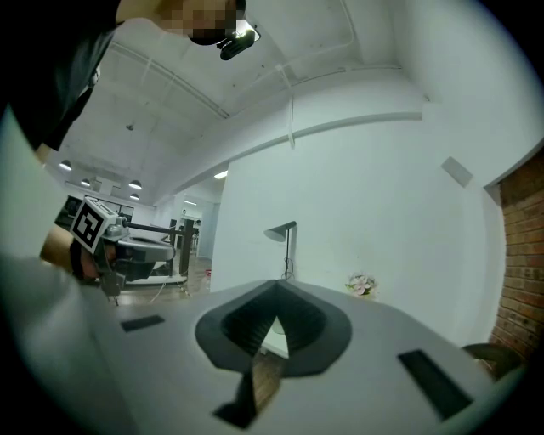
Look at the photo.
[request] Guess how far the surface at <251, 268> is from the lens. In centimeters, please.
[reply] About 116.1 centimeters.
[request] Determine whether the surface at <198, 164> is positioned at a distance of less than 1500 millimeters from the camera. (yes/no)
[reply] No.
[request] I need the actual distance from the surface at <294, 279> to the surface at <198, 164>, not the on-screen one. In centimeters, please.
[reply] About 293.0 centimeters.
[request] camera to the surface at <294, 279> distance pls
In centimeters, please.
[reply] About 91.9 centimeters.
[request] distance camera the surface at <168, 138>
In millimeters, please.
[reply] About 2866 millimeters.
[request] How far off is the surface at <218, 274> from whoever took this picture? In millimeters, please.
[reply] About 1400 millimeters.
